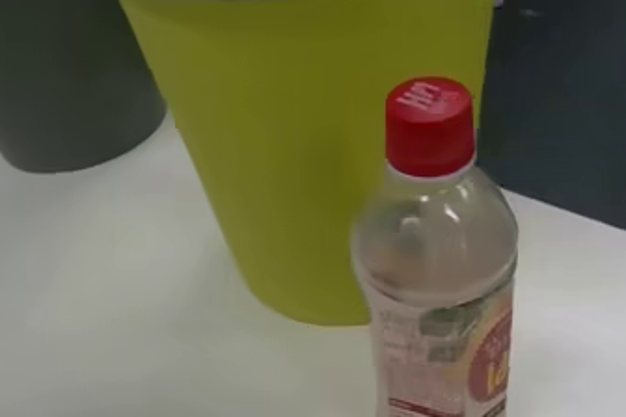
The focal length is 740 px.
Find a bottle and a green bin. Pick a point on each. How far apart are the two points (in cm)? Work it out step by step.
Bottle: pixel (438, 296), depth ≈ 27.7 cm
Green bin: pixel (308, 47), depth ≈ 30.6 cm
Gap across the image ≈ 11.7 cm
Depth gap = 30.6 - 27.7 = 2.9 cm
Distance = √(gap across the image² + depth gap²) = √(11.7² + 2.9²) = 12.1 cm
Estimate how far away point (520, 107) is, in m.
1.922
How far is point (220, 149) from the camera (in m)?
0.370
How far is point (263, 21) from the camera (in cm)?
29.5
